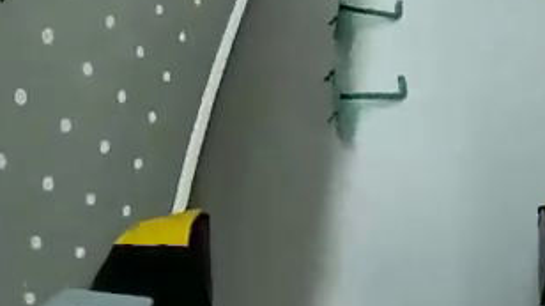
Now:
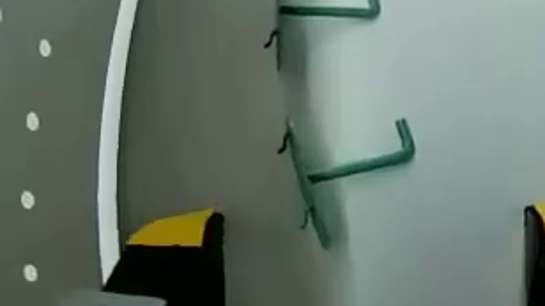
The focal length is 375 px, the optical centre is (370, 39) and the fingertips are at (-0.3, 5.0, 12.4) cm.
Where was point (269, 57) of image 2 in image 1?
[330, 31]
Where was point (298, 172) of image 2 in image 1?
[334, 91]
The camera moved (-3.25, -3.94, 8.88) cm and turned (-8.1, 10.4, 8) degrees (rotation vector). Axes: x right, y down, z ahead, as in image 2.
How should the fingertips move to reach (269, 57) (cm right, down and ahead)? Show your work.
Same point in image 1: (330, 31)
Lens distortion: small
Corrected for the turn = (330, 31) rotated by (8.1, -10.4, -8) degrees = (254, -13)
Shift in y = -13 - 57 = -70 px
Pixels from centre = -13 - 39 = -52 px
Depth = (focal length × move down - pixels from centre × move ahead) / shift = (375 × (-3.94) - (-52) × 8.88) / (-70) = (-1477.5 - (-461.76)) / (-70) = -1015.74 / (-70) = 14.5 cm
Right of the camera = (x - centre x) × depth / focal length = (269 - 370) × 14.5 / 375 = -3.9 cm
Down from the camera = (y - centre y) × depth / focal length = (57 - 39) × 14.5 / 375 = 0.7 cm
From the fingertips = (right, down, depth) - fingertips = (-3.9, 0.7, 14.5) - (-0.3, 5.0, 12.4) = (-3.6, -4.3, 2.1) cm
Is that point where the fingertips would close? no
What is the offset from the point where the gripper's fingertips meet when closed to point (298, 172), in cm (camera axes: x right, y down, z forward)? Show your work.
Same point in image 1: (334, 91)
Lens distortion: small
Corrected for the turn = (334, 91) rotated by (8.1, -10.4, -8) degrees = (268, 48)
Shift in y = 48 - 172 = -124 px
Pixels from centre = 48 - 39 = 9 px
Depth = (focal length × move down - pixels from centre × move ahead) / shift = (375 × (-3.94) - 9 × 8.88) / (-124) = (-1477.5 - 79.92) / (-124) = -1557.42 / (-124) = 12.6 cm
Right of the camera ≈ -2.6 cm
Down from the camera ≈ 4.7 cm
From the fingertips = (right, down, depth) - fingertips = (-2.6, 4.7, 12.6) - (-0.3, 5.0, 12.4) = (-2.3, -0.3, 0.2) cm
Is that point where the fingertips would close? maybe
